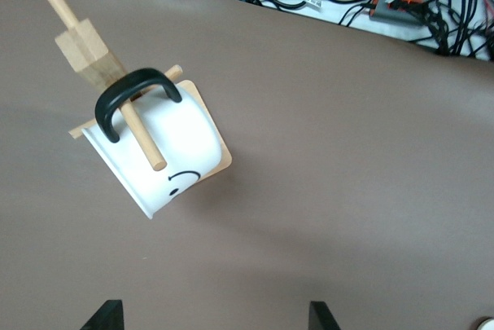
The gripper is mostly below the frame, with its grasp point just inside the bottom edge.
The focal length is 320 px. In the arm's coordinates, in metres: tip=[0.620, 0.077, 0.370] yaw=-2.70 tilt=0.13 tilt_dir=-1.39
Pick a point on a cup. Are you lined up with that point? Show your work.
Cup: pixel (169, 150)
Going straight down, the gripper lands at: (223, 243)
Offset right in the image: about -0.037 m
Offset up in the image: about 0.105 m
Image right, in the arm's axes = (cos(yaw), sin(yaw)) = (cos(-2.70), sin(-2.70)) = (-0.904, -0.427)
Image up, in the arm's axes = (-sin(yaw), cos(yaw)) = (0.427, -0.904)
Move = offset right * image right + offset up * image up = -0.037 * (-0.904, -0.427) + 0.105 * (0.427, -0.904) = (0.078, -0.079) m
New position = tip + move = (0.620, 0.077) + (0.078, -0.079) = (0.698, -0.002) m
Distance to move = sqrt(0.078^2 + (-0.079)^2) = 0.111 m
Lined up (within 0.02 m)? 0.111 >= 0.02, so no
